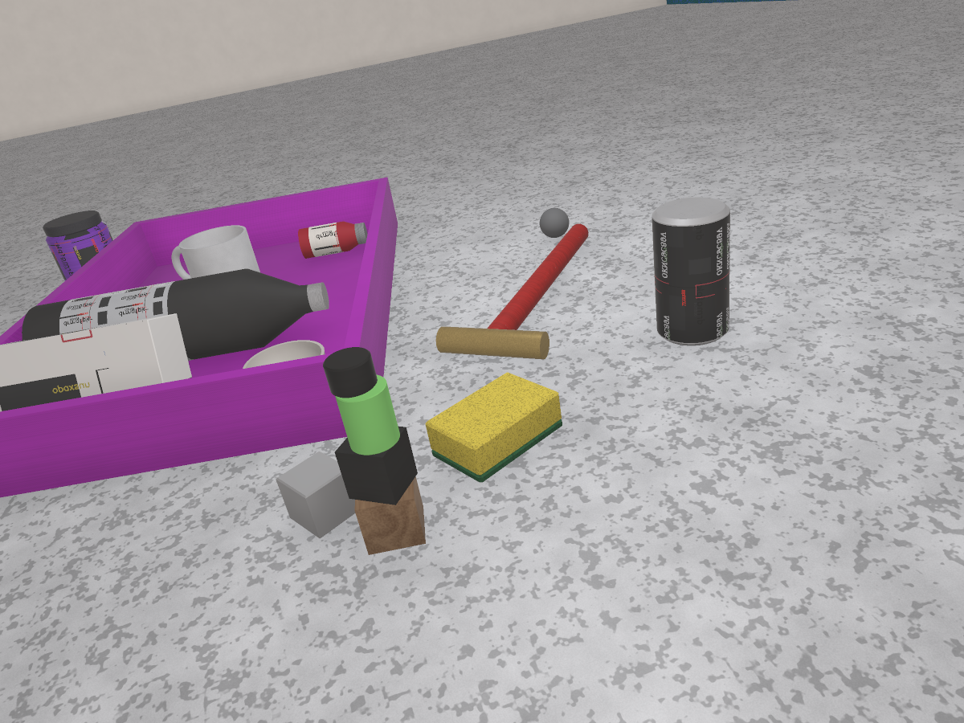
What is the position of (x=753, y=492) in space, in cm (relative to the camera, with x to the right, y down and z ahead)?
(18.2, 8.7, 48.0)

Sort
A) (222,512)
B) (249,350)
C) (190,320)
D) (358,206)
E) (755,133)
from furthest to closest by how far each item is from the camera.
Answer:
(755,133) → (358,206) → (249,350) → (190,320) → (222,512)

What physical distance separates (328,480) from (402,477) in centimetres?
6.3

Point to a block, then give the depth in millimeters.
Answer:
(377, 471), 454 millimeters

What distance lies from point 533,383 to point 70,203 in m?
1.572

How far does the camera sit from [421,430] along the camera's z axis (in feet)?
1.996

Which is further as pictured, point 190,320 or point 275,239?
point 275,239

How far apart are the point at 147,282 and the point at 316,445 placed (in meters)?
0.614

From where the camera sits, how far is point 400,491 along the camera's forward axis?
0.469 meters

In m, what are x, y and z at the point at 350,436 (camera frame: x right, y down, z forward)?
(-0.082, 0.047, 0.448)

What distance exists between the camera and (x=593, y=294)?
79.4 cm

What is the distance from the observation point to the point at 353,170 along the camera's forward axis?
1536 mm

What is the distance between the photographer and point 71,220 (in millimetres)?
1067

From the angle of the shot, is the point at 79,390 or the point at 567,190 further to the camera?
the point at 567,190

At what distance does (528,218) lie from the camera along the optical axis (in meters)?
1.065

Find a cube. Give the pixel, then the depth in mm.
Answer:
(316,494), 495 mm

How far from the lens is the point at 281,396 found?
0.595m

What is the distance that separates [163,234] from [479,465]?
81.4 cm

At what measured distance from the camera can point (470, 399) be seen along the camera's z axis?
57.6cm
